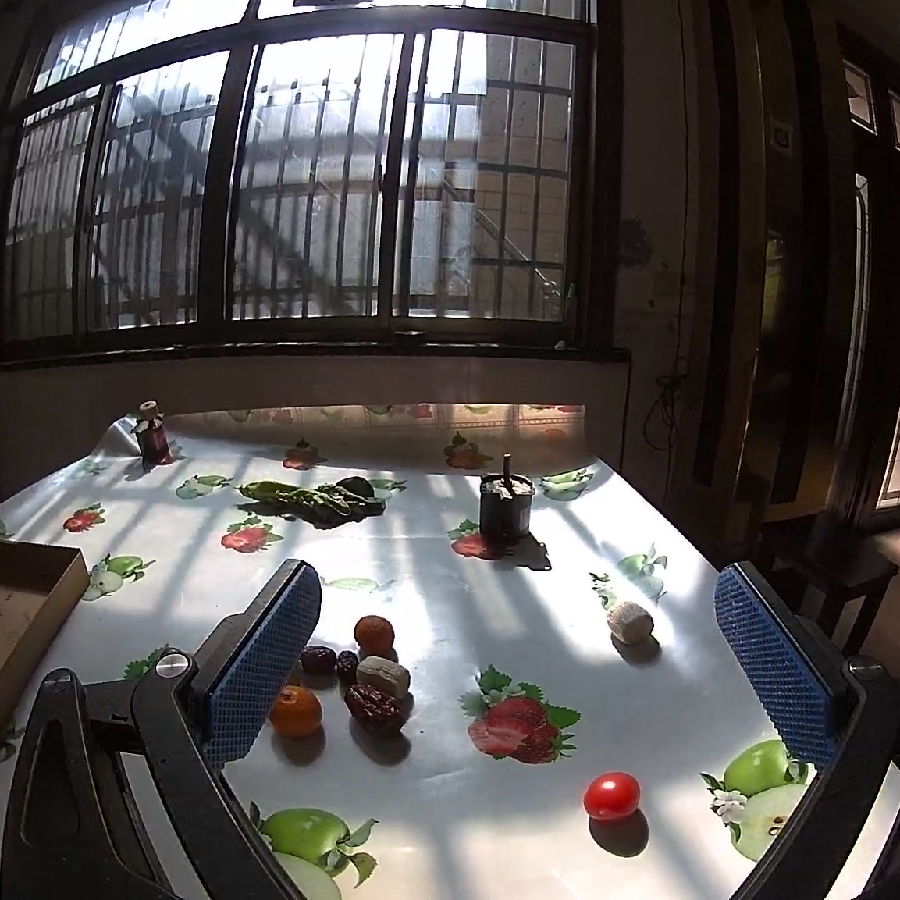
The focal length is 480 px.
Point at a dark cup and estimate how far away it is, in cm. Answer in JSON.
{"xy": [506, 506], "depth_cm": 51.0}
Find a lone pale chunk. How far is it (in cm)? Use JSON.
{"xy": [631, 623], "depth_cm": 34.5}
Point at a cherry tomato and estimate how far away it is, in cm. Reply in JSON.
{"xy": [611, 795], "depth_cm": 18.9}
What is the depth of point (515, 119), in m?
1.382
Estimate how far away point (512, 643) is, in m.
0.354
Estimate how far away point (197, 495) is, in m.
0.554
